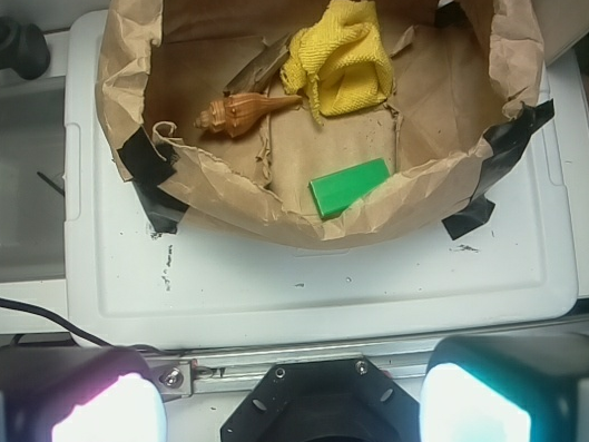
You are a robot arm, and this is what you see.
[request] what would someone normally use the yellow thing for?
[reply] it looks like a cloth, so it would normally be used for wiping or cleaning things.
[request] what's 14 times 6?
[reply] 14 times 6 is 84.
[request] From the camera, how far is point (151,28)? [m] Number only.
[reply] 0.197
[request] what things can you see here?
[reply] there's a spiral shell, a yellow cloth, a green block, a brown paper bag, black tape and a white plastic lid or tray.
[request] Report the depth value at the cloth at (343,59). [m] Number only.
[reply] 0.270
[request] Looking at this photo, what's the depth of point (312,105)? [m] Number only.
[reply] 0.295
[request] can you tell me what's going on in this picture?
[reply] it's a view from above, with a gripper at the bottom edge, of a few small items in an open brown paper bag held with black tape on a white plastic surface.
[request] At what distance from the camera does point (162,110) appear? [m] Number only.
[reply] 0.303
